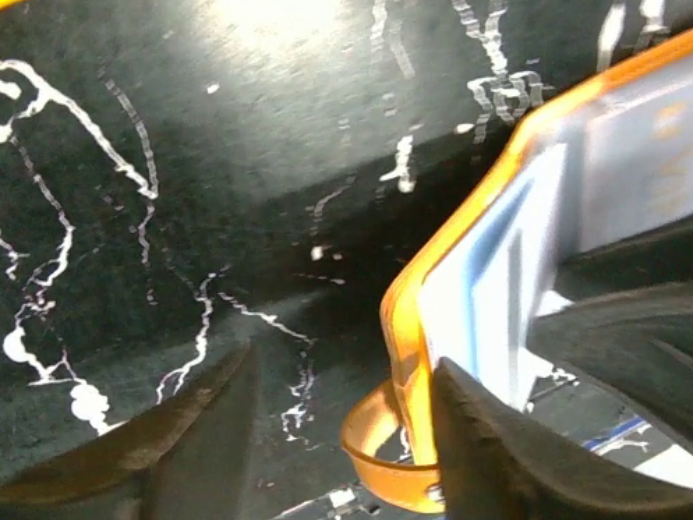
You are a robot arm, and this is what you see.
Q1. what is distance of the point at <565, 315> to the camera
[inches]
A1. About 6.6 inches.

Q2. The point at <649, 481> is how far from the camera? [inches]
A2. It's about 2.8 inches away.

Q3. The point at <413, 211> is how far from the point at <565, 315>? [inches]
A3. They're about 2.0 inches apart.

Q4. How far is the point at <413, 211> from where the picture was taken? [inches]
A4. I'd estimate 6.6 inches.

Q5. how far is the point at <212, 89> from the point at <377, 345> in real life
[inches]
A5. My estimate is 3.9 inches.

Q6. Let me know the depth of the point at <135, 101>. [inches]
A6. About 4.7 inches from the camera.

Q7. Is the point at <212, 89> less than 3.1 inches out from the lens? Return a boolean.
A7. False

